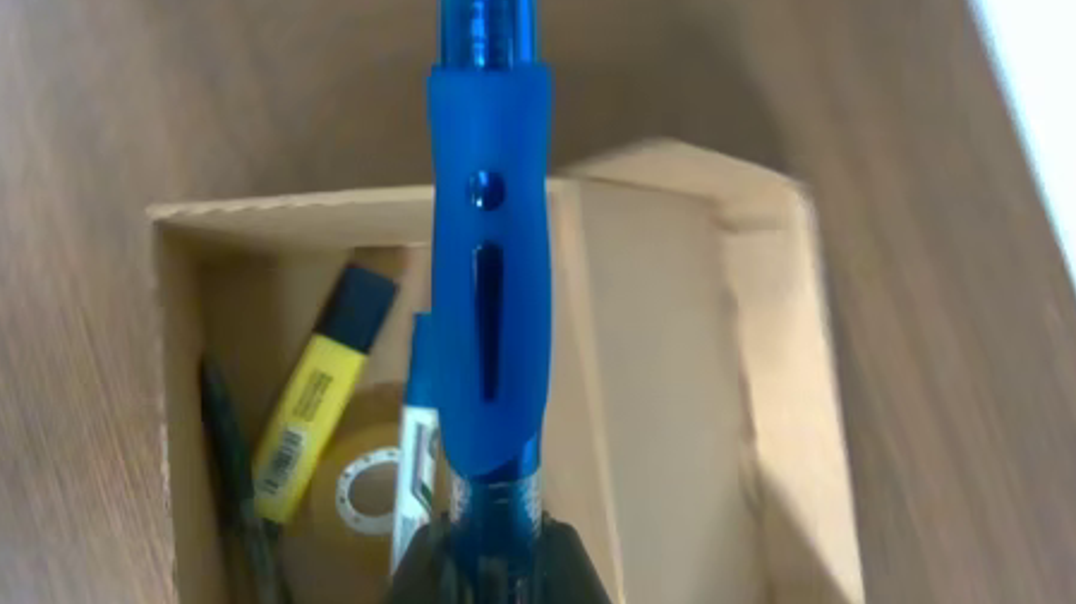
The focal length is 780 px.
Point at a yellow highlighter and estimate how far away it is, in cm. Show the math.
Position in the image: (319, 389)
Opposite edges: (258, 513), (375, 274)
Apparent size = sqrt((375 - 258)**2 + (513 - 274)**2) = 266 px
Real size ~ 10.7 cm
Depth = focal length * real size / apparent size = 780 * 10.7 / 266 = 31.4 cm
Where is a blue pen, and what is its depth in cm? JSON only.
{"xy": [490, 358], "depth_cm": 7.7}
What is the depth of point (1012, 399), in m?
0.41
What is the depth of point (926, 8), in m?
0.43
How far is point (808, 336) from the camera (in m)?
0.34
